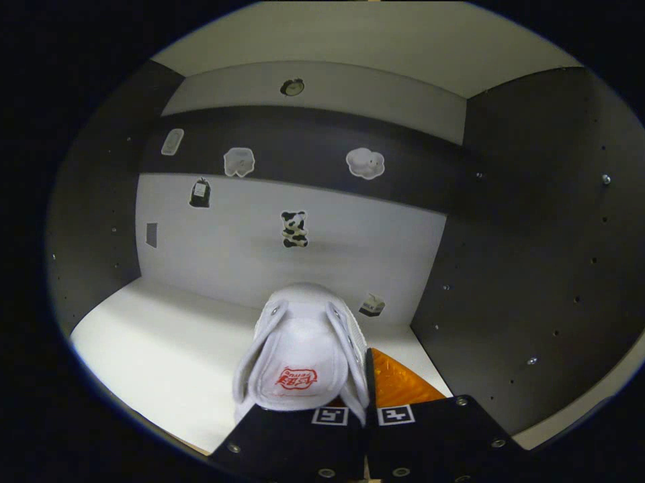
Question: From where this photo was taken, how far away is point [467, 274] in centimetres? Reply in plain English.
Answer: Point [467, 274] lies at roughly 20.0cm from the camera.

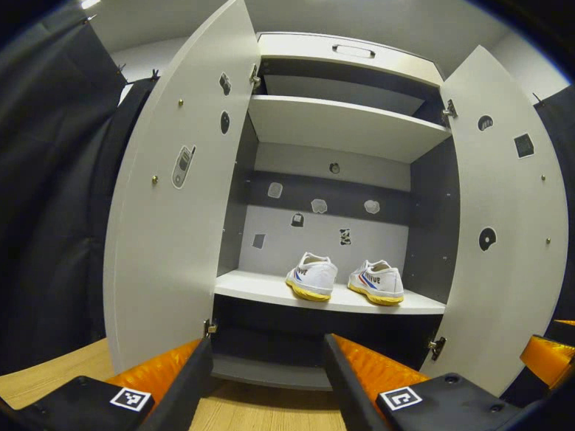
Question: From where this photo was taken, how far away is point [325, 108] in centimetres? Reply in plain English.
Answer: Point [325, 108] lies at roughly 50.4cm from the camera.

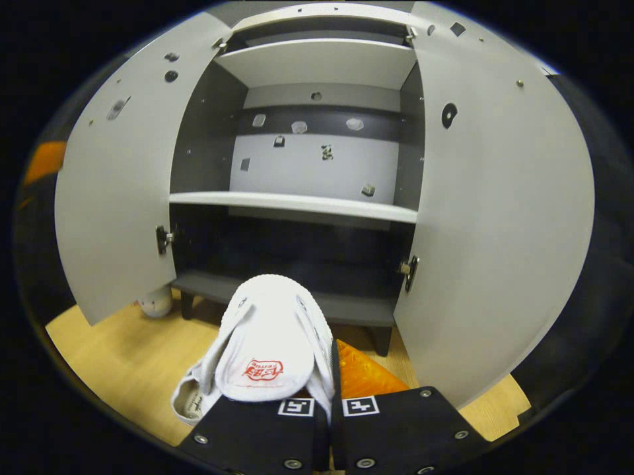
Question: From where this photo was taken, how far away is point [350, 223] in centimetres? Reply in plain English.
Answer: Point [350, 223] lies at roughly 56.5cm from the camera.

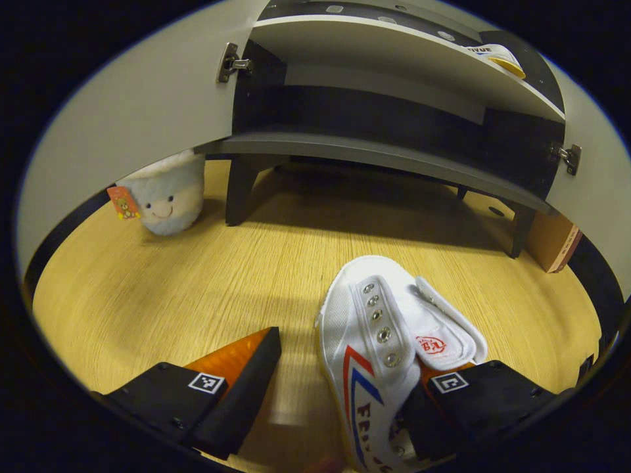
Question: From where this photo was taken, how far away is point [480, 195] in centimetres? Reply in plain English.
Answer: Point [480, 195] lies at roughly 51.3cm from the camera.

